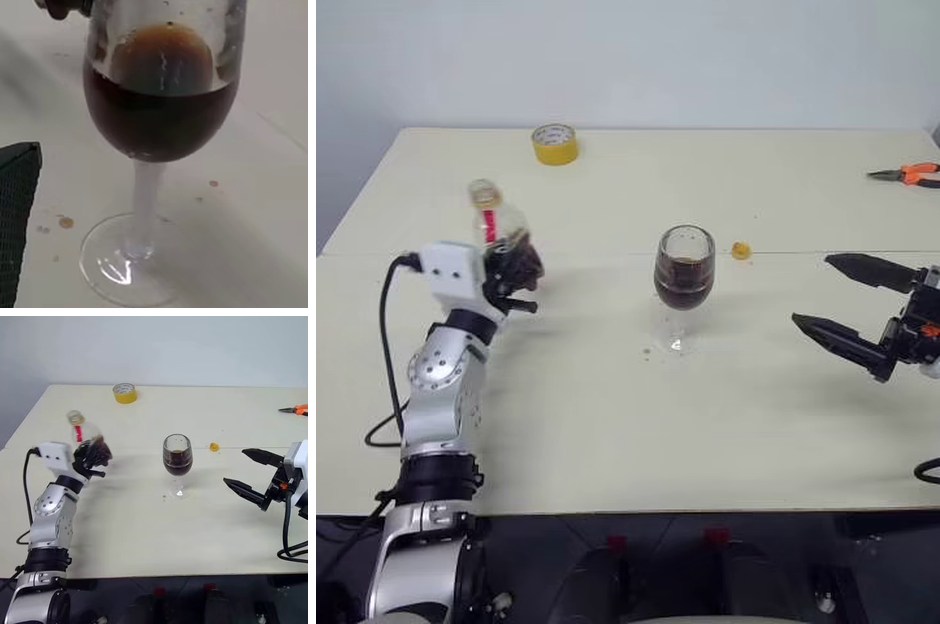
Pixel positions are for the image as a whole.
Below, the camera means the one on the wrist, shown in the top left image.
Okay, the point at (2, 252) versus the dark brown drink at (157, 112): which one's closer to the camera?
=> The point at (2, 252), I think.
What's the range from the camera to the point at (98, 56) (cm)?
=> About 22.8 cm from the camera.
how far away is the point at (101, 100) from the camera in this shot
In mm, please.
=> Roughly 235 mm from the viewpoint.
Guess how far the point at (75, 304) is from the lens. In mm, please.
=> Its depth is about 290 mm.
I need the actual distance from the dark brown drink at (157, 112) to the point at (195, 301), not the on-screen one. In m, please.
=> About 0.121 m.
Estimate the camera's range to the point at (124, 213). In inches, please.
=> The point at (124, 213) sits about 13.4 in away.
